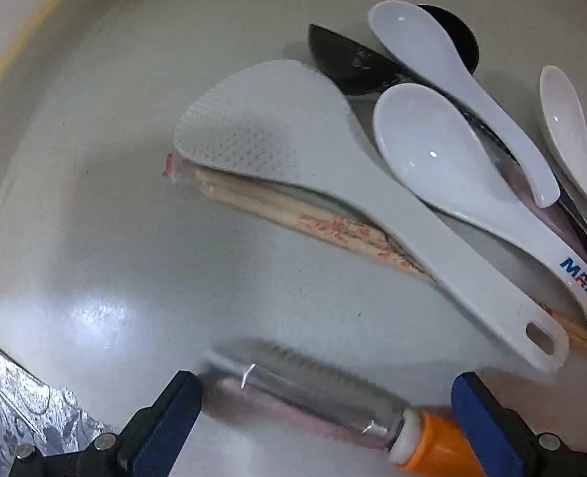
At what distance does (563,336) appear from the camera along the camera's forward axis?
0.273 ft

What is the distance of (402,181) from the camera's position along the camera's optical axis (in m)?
0.105

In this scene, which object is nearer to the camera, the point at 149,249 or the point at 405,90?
the point at 405,90

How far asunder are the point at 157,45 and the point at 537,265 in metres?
0.231

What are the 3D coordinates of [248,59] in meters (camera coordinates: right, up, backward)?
(-0.024, 0.092, -0.144)

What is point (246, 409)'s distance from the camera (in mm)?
106

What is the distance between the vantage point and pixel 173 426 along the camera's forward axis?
0.267ft

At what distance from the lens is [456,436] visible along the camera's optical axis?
0.083m

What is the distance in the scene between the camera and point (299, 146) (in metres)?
0.116

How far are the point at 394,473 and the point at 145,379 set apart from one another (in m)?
0.107

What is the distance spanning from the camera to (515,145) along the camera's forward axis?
92 millimetres

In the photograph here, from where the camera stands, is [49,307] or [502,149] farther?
[49,307]

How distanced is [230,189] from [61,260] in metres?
0.097

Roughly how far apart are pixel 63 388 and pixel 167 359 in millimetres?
71

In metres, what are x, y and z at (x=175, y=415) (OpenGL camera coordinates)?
(-0.039, -0.054, -0.085)

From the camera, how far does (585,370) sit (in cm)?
9.0

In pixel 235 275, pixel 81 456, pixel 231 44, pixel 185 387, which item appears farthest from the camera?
pixel 231 44

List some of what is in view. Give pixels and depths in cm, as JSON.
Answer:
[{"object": "peeler", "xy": [326, 407], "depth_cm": 9.6}, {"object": "white rice paddle", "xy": [326, 189], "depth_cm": 10.9}]
